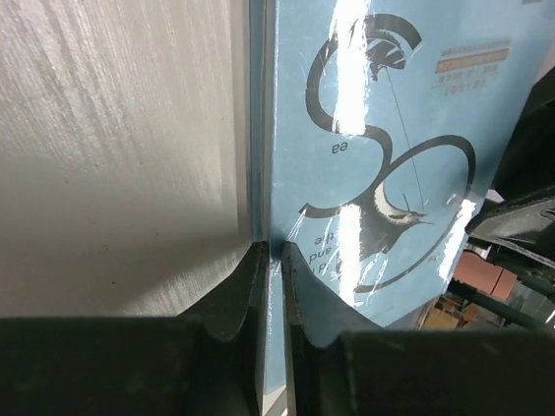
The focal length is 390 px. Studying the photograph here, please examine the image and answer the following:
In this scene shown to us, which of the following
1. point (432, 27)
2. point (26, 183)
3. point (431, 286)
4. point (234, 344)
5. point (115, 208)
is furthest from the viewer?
point (431, 286)

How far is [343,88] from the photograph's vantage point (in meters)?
0.122

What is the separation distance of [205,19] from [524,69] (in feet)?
0.507

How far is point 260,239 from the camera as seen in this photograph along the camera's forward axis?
0.484ft

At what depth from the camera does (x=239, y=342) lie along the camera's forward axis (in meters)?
0.060

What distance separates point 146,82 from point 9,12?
2.9cm

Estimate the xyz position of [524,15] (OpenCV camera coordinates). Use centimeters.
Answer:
(9.9, -7.8, 15.3)

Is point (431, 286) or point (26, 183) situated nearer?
point (26, 183)

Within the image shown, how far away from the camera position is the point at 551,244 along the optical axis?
0.213 metres

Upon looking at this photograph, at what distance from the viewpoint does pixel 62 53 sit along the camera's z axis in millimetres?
70

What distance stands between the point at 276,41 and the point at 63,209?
0.220 feet

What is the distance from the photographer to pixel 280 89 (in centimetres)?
10.9

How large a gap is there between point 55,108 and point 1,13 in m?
0.018

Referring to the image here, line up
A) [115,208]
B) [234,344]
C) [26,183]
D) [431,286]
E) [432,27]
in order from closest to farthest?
[234,344]
[26,183]
[115,208]
[432,27]
[431,286]

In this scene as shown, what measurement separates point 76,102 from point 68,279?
0.043 m

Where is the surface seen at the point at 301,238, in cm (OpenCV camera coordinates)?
(0.9, 1.2, 15.1)

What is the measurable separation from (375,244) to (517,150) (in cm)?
11.8

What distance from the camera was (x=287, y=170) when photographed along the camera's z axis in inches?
5.04

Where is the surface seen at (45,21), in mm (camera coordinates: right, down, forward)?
(-41, -33, 66)

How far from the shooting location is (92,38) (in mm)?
74

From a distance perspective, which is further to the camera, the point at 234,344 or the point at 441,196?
the point at 441,196

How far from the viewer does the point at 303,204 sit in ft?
0.464

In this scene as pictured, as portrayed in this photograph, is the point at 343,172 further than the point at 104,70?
Yes
